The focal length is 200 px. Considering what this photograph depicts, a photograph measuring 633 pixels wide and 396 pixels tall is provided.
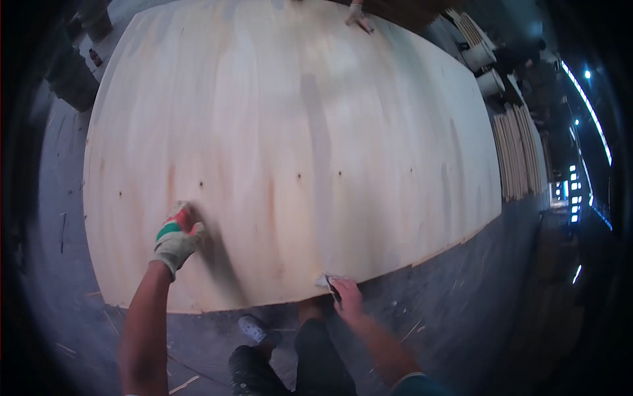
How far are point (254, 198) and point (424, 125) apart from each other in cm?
78.7

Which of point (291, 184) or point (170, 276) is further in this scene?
point (291, 184)

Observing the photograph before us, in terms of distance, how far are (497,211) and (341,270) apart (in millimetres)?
1537

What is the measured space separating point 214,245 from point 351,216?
0.42m

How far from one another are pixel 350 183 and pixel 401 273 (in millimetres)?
1179

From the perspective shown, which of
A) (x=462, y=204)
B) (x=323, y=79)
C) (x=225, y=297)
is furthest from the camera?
(x=462, y=204)

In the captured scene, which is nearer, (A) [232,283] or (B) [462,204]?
(A) [232,283]

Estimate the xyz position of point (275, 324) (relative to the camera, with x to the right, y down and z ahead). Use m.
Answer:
(-0.265, 0.826, 1.046)

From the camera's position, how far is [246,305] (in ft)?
1.69

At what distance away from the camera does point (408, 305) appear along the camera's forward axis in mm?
1454

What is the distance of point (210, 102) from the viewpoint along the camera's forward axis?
0.50 m

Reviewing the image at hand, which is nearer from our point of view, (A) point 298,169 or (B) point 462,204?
(A) point 298,169

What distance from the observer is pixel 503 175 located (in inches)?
96.20

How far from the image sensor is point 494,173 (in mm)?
1135

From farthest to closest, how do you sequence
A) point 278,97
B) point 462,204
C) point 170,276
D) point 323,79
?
1. point 462,204
2. point 323,79
3. point 278,97
4. point 170,276

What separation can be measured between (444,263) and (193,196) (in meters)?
2.17

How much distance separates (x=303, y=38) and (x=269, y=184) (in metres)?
0.58

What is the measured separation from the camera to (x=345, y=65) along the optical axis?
0.67 meters

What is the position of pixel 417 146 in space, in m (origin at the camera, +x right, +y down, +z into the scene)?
(0.427, -0.194, 0.772)

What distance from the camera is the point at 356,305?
49.6cm

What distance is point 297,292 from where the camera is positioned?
563 millimetres

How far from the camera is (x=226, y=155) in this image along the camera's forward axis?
515mm

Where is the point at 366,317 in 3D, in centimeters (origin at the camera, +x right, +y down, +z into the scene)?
(14.2, 36.6, 49.8)
